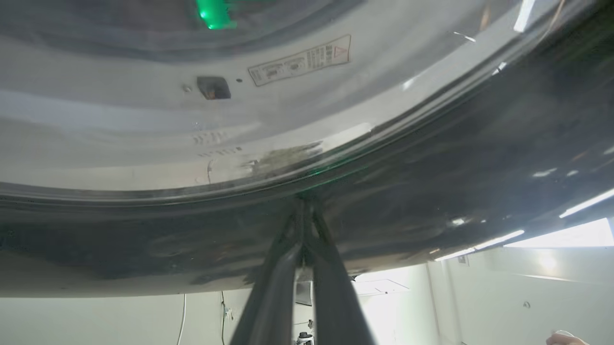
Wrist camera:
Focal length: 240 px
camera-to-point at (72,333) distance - 46.2 cm.
